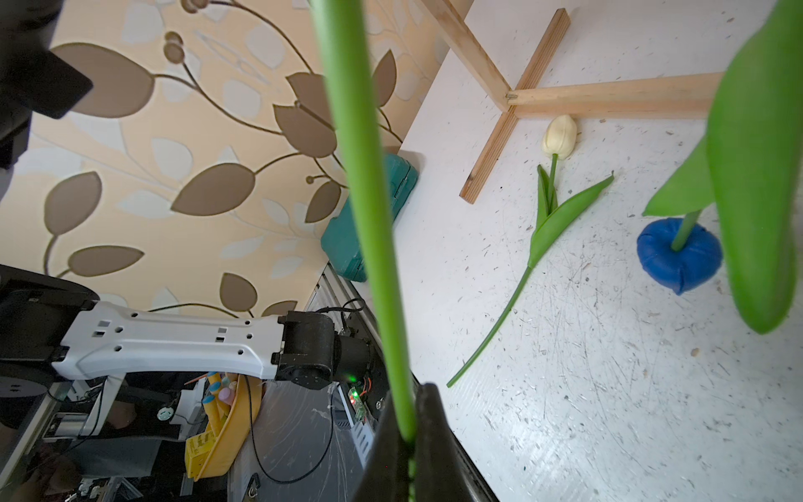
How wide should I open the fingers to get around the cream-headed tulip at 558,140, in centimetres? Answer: Somewhere near 3.2 centimetres.
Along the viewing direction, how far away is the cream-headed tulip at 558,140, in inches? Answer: I'd estimate 11.9 inches.
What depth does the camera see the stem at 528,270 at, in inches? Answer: Approximately 12.1 inches.
